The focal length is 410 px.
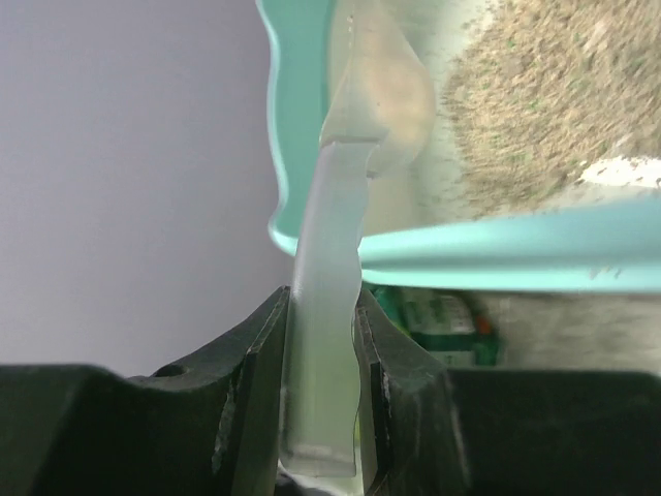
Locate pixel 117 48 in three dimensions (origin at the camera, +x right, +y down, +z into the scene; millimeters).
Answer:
(-370, -331, 673)

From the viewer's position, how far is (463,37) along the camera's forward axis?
1.293 feet

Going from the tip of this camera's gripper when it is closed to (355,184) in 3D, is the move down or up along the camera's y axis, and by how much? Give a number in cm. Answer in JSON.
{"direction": "up", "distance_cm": 4.1}

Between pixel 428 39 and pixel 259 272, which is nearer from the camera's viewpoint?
pixel 428 39

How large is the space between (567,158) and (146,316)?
2.282ft

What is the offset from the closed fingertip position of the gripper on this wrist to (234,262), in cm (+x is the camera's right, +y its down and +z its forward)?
(-19.6, 1.5, 64.6)

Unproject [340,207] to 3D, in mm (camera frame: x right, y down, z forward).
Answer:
(1, -14, 147)

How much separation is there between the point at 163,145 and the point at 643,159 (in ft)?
2.278

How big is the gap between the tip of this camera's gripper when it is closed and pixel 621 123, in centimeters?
25.3

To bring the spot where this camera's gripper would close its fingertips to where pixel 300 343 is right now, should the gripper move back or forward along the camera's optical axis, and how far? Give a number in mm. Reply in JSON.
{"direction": "back", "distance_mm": 24}

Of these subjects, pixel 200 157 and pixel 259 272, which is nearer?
pixel 200 157

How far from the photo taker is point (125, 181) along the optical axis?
0.695 metres

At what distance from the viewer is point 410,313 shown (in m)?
0.350

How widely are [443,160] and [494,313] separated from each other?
0.161 m

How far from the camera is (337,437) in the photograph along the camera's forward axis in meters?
0.116

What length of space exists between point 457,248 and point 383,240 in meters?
0.052

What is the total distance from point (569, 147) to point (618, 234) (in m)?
0.169

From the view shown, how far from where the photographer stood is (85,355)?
685 mm

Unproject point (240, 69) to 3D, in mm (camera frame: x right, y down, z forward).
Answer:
(-187, -335, 770)

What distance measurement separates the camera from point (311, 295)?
131mm

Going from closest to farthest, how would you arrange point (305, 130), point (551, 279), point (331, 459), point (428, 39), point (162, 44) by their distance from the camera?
point (331, 459), point (551, 279), point (305, 130), point (428, 39), point (162, 44)

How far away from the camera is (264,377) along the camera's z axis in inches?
3.55

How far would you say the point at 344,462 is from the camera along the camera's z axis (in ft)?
0.373

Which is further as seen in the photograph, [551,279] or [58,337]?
[58,337]

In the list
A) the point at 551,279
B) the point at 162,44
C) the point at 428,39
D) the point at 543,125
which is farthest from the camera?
the point at 162,44

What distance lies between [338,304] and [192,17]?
77.7 centimetres

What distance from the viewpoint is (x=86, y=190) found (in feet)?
2.193
